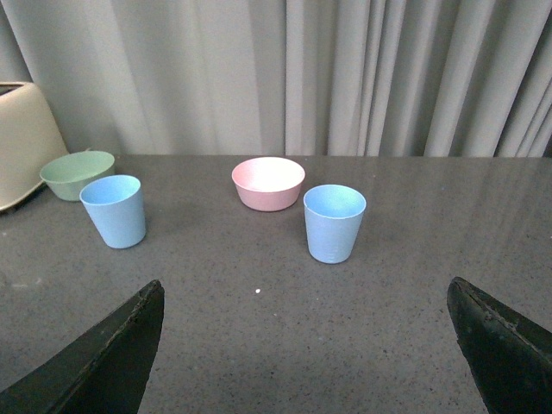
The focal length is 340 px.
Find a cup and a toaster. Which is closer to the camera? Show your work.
Cup: pixel (334, 207), depth ≈ 46.4 cm
Toaster: pixel (31, 141), depth ≈ 59.9 cm
Depths: 46.4 < 59.9
Answer: cup
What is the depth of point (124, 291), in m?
0.41
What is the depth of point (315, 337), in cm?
35.3
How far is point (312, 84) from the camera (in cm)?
64.8
